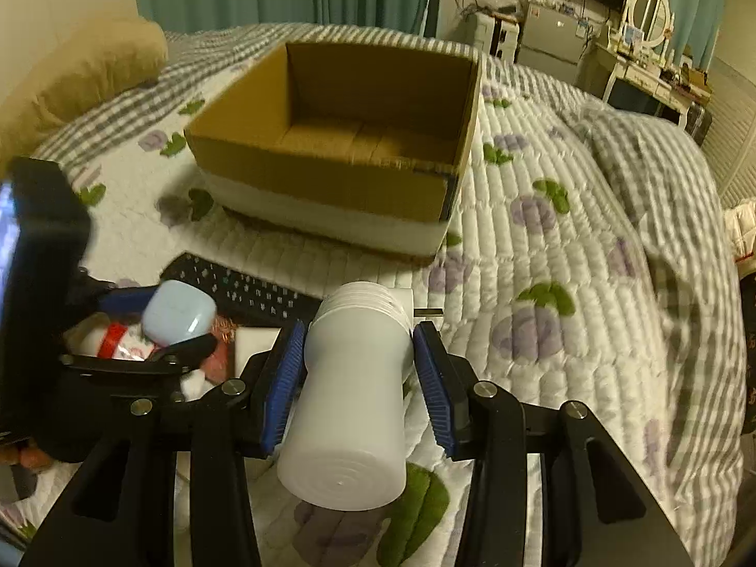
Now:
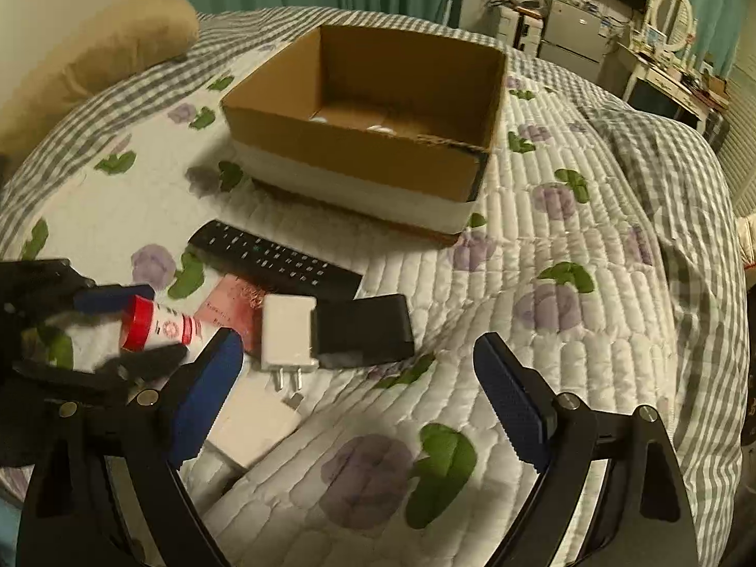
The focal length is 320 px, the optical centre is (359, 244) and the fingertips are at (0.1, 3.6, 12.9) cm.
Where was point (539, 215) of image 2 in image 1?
[518, 230]
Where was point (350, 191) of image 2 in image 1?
[319, 217]
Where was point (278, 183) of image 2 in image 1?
[247, 211]
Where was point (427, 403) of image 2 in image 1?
[400, 440]
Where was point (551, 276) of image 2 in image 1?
[530, 297]
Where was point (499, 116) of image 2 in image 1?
[473, 127]
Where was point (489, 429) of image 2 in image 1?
[463, 468]
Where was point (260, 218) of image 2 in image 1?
[230, 248]
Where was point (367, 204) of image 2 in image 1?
[337, 230]
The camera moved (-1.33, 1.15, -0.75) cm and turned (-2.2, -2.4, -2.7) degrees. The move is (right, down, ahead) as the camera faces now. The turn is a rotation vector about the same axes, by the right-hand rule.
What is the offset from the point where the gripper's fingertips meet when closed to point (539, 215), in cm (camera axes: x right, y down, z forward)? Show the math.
In image 1: (518, 230)
Lens distortion: too large to triangulate
Depth by eye ≈ 25.8 cm
Right of the camera ≈ 16.5 cm
Down from the camera ≈ -2.6 cm
From the fingertips = (right, down, depth) − fingertips = (16.5, -2.6, 25.8) − (0.1, 3.6, 12.9) = (16.4, -6.2, 12.9) cm
Would closing now pinch that exact spot? no
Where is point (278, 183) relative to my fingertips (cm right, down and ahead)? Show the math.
In image 1: (247, 211)
Lens distortion: too large to triangulate
Depth by eye ≈ 28.3 cm
Right of the camera ≈ -7.4 cm
Down from the camera ≈ -5.6 cm
From the fingertips = (right, down, depth) − fingertips = (-7.4, -5.6, 28.3) − (0.1, 3.6, 12.9) = (-7.5, -9.2, 15.4) cm
Would closing now pinch that exact spot? no
